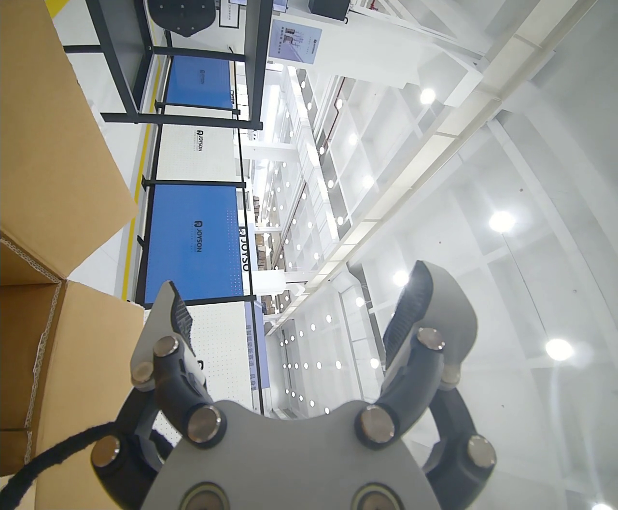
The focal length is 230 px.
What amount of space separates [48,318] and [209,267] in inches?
89.95

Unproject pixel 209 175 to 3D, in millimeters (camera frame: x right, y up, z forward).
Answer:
(-1025, 995, 2746)

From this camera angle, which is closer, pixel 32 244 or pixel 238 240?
pixel 32 244

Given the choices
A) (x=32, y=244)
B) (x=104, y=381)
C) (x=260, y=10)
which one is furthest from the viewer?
(x=260, y=10)

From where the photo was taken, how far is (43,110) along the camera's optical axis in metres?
0.154

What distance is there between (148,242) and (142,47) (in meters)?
2.043

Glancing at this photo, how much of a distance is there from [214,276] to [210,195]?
3.163 ft

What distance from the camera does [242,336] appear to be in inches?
89.21

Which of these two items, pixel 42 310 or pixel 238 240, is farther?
pixel 238 240

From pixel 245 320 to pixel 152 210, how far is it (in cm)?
154.9

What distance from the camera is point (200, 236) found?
251.6cm

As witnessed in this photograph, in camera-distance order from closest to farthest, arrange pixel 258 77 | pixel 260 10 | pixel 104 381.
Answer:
pixel 104 381
pixel 260 10
pixel 258 77

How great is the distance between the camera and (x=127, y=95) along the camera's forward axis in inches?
22.41

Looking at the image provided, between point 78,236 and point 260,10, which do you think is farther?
point 260,10

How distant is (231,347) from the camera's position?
2208 millimetres

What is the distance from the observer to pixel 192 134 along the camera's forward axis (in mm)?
2866

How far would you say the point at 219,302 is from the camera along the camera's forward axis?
2.351 m

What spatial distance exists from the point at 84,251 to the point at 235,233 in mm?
2438

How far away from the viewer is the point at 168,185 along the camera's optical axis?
2.617m

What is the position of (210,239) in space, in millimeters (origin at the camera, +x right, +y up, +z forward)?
(-918, 207, 2530)

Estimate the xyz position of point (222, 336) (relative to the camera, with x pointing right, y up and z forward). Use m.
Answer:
(-0.688, -0.729, 2.225)

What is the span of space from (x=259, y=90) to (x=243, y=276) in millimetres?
2029

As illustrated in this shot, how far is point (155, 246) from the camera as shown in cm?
239.3
